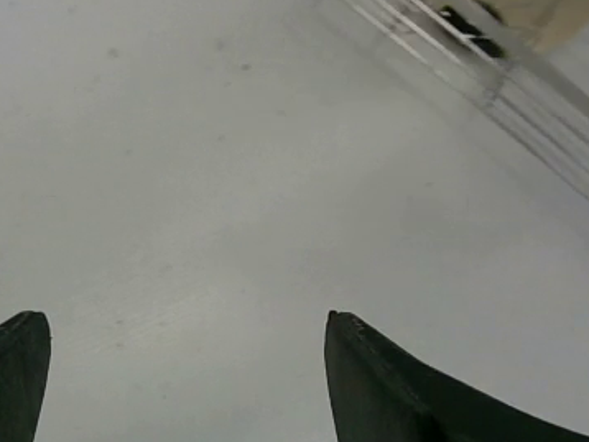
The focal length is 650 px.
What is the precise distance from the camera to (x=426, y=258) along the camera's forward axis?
0.532m

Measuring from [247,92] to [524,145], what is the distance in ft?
0.867

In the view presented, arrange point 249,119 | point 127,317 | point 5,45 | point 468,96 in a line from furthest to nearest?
1. point 468,96
2. point 249,119
3. point 5,45
4. point 127,317

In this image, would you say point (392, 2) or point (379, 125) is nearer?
point (379, 125)

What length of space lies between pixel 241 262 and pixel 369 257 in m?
0.106

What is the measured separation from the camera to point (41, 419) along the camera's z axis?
37.6 centimetres

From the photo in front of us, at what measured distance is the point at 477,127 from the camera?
23.66 inches

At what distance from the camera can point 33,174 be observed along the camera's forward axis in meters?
0.425

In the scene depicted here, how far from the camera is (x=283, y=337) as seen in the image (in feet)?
1.507

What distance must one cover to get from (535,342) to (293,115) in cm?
27.0

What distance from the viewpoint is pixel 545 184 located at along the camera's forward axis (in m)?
0.610

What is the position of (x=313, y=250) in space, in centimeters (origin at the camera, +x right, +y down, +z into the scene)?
(1.3, 2.3, 49.3)

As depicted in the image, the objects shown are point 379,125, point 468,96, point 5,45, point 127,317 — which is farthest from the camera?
point 468,96

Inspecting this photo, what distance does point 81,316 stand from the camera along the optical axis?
1.332 feet

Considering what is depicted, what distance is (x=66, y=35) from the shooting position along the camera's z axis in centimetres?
47.0

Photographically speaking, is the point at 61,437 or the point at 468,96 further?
the point at 468,96

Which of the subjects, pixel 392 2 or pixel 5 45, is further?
pixel 392 2

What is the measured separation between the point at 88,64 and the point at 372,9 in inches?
10.54

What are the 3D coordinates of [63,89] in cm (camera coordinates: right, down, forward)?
(-16.8, -9.6, 45.5)

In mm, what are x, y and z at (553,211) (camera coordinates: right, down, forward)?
(228, -8, 604)

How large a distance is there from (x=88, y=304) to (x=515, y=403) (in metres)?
0.338

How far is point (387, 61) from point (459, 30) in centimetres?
7.9

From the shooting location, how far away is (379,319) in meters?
0.496
